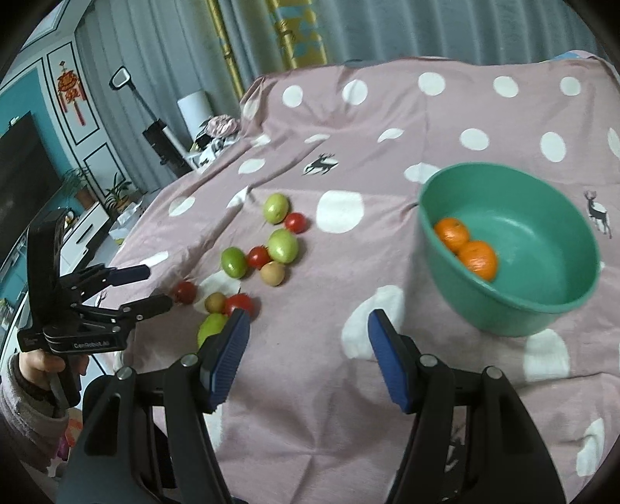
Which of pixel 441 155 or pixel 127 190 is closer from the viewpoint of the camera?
pixel 441 155

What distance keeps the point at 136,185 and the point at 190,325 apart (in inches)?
96.33

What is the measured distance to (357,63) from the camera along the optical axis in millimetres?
498

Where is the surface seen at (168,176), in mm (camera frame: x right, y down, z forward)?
(-1205, -653, 1662)

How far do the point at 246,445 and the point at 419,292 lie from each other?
19.1cm

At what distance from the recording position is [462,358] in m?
0.15

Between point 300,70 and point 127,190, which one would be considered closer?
point 300,70

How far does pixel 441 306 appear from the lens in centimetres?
19.4

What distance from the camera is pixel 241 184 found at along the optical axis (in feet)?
1.56

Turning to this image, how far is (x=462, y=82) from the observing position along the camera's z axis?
0.37m

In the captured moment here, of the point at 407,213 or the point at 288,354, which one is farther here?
the point at 407,213

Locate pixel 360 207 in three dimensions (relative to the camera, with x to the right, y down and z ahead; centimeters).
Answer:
(6.4, -6.0, 30.5)

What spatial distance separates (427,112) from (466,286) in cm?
49.5

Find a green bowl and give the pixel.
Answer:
[543, 310]

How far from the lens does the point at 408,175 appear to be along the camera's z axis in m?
0.36

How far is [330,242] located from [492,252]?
19.1 cm

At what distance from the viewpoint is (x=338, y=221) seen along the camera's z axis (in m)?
0.32

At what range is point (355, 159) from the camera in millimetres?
439
